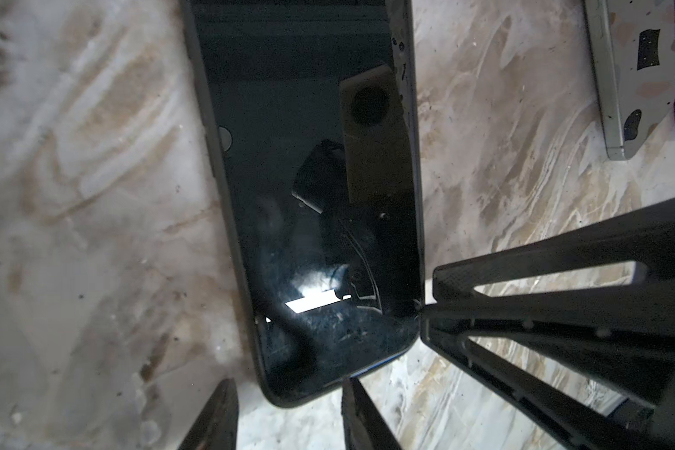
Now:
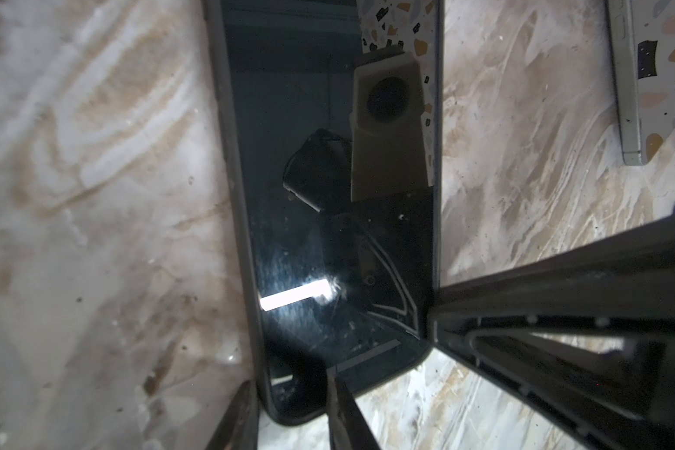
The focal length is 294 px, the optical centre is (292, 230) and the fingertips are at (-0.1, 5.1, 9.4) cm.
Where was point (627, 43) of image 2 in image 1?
[605, 42]
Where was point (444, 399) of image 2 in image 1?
[427, 387]
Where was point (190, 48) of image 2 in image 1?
[174, 71]
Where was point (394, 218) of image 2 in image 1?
[375, 217]
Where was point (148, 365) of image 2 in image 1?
[143, 354]
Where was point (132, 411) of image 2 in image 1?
[130, 395]
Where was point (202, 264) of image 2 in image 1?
[190, 264]
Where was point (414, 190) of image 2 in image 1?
[394, 190]
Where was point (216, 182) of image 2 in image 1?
[202, 189]
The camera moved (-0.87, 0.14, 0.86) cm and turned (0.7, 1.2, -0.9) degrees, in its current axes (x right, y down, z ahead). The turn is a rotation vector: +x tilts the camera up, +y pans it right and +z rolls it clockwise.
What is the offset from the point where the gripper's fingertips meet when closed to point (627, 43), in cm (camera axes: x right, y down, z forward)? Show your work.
In image 1: (605, 42)
Lens distortion: small
With the camera's turn undone = (605, 42) rotated by (-0.7, -1.2, 0.9) degrees = (593, 56)
Disparity in x = 593 - 627 = -34 px
Pixels from centre = 593 - 292 = 301 px
Depth = (focal length * move right - pixels from centre * move ahead) / disparity = (294 * (-0.87) - 301 * 0.86) / (-34) = (-255.78 - 258.86) / (-34) = -514.64 / (-34) = 15.1 cm
Right of the camera ≈ 17.2 cm
Down from the camera ≈ -9.0 cm
From the fingertips = (right, down, depth) - fingertips = (17.2, -9.0, 15.1) - (-0.1, 5.1, 9.4) = (17.3, -14.1, 5.7) cm
Between the fingers? no
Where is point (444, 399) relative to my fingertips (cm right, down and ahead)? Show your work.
In image 1: (427, 387)
Lens distortion: small
With the camera's turn undone = (427, 387) rotated by (-0.7, -1.2, 0.9) degrees = (418, 392)
Disparity in x = 418 - 444 = -26 px
Pixels from centre = 418 - 292 = 126 px
Depth = (focal length * move right - pixels from centre * move ahead) / disparity = (294 * (-0.87) - 126 * 0.86) / (-26) = (-255.78 - 108.36) / (-26) = -364.14 / (-26) = 14.0 cm
Right of the camera ≈ 7.3 cm
Down from the camera ≈ 7.5 cm
From the fingertips = (right, down, depth) - fingertips = (7.3, 7.5, 14.0) - (-0.1, 5.1, 9.4) = (7.4, 2.4, 4.6) cm
Between the fingers? no
